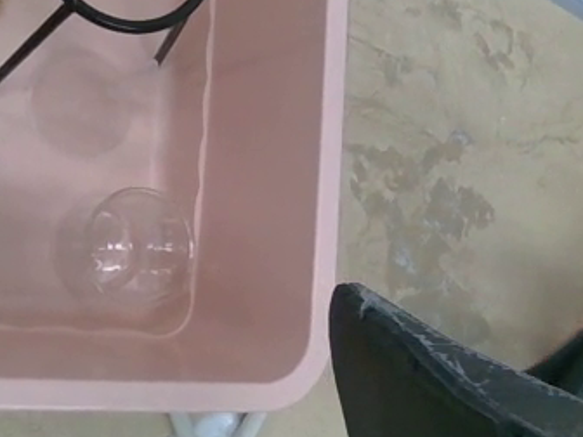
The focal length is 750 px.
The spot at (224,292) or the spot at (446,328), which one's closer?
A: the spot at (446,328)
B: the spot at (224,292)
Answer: B: the spot at (224,292)
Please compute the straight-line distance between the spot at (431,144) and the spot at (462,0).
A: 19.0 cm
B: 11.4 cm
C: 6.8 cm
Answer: B: 11.4 cm
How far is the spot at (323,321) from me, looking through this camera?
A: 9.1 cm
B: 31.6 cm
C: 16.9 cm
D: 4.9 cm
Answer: B: 31.6 cm
